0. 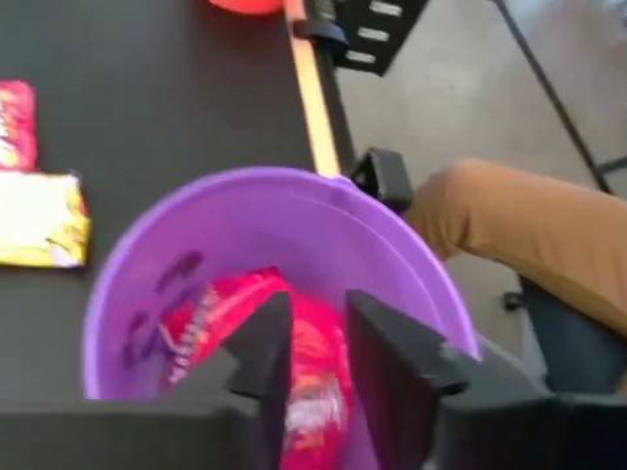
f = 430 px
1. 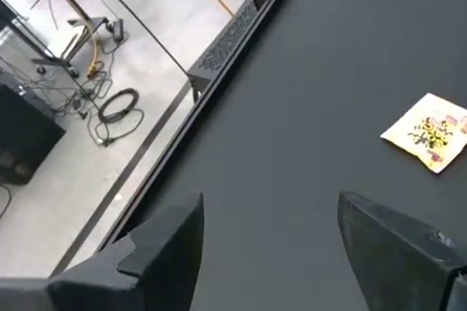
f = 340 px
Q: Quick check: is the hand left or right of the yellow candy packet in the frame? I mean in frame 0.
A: right
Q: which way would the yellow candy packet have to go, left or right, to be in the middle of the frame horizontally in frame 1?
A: left
